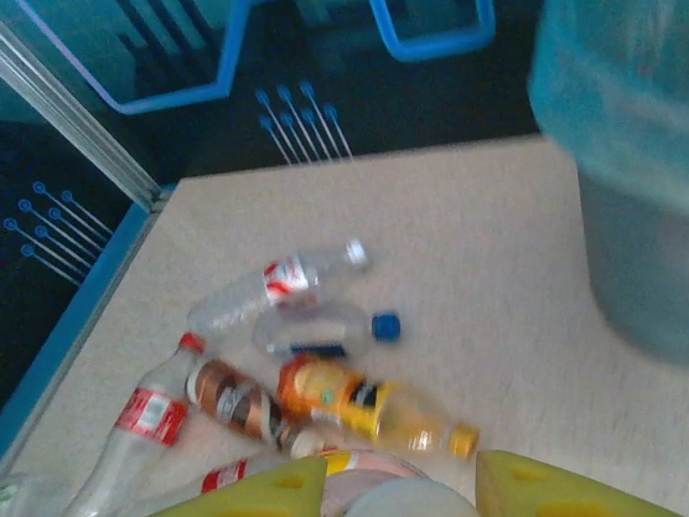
Operator: Suppose a robot drags the red cap at (191,341) a little to the left. Relative to the image, is that toward the centre or away from the centre?
Robot: away from the centre
Operator: Which direction, left or right as seen by the camera, moves the orange-juice bottle at (389,413) horizontally farther from the red cap at (191,341)?
Robot: right
